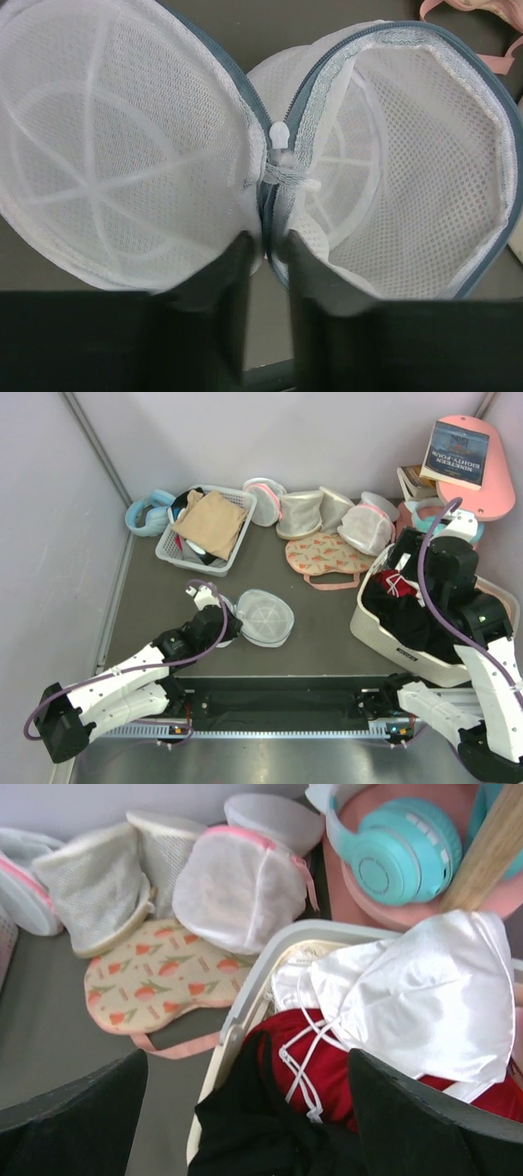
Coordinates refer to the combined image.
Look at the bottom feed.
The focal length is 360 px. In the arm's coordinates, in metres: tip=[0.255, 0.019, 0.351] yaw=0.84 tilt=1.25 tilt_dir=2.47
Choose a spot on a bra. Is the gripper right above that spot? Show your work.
Bra: at (256, 1168)
Where the gripper would land: (282, 1101)
Error right in the image ≈ -0.014 m
Error up in the image ≈ -0.049 m
Image right, in the arm's axes = (cos(yaw), sin(yaw)) = (cos(0.84), sin(0.84)) = (0.667, 0.745)
Image up, in the arm's axes = (-sin(yaw), cos(yaw)) = (-0.745, 0.667)
Move = error right × image right + error up × image up = -0.014 × (0.667, 0.745) + (-0.049) × (-0.745, 0.667) = (0.027, -0.043) m
Target = tip + move = (0.255, 0.019) + (0.027, -0.043) = (0.282, -0.024) m
Length of the move = √(0.027² + (-0.043)²) = 0.051 m
Lined up (within 0.02 m)? 0.051 ≥ 0.02, so no
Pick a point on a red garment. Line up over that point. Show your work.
Red garment: at (329, 1068)
Where the gripper would land: (282, 1101)
Error right in the image ≈ 0.042 m
Error up in the image ≈ 0.027 m
Image right, in the arm's axes = (cos(yaw), sin(yaw)) = (cos(0.84), sin(0.84)) = (0.667, 0.745)
Image up, in the arm's axes = (-sin(yaw), cos(yaw)) = (-0.745, 0.667)
Move = error right × image right + error up × image up = 0.042 × (0.667, 0.745) + 0.027 × (-0.745, 0.667) = (0.008, 0.049) m
Target = tip + move = (0.255, 0.019) + (0.008, 0.049) = (0.263, 0.068) m
Length of the move = √(0.008² + 0.049²) = 0.050 m
Lined up to begin with (within 0.02 m)? 0.050 ≥ 0.02, so no
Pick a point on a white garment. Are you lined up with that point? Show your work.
White garment: at (411, 995)
Where the gripper would land: (282, 1101)
Error right in the image ≈ 0.101 m
Error up in the image ≈ 0.069 m
Image right, in the arm's axes = (cos(yaw), sin(yaw)) = (cos(0.84), sin(0.84)) = (0.667, 0.745)
Image up, in the arm's axes = (-sin(yaw), cos(yaw)) = (-0.745, 0.667)
Move = error right × image right + error up × image up = 0.101 × (0.667, 0.745) + 0.069 × (-0.745, 0.667) = (0.016, 0.121) m
Target = tip + move = (0.255, 0.019) + (0.016, 0.121) = (0.271, 0.140) m
Length of the move = √(0.016² + 0.121²) = 0.122 m
Lined up (within 0.02 m)? 0.122 ≥ 0.02, so no
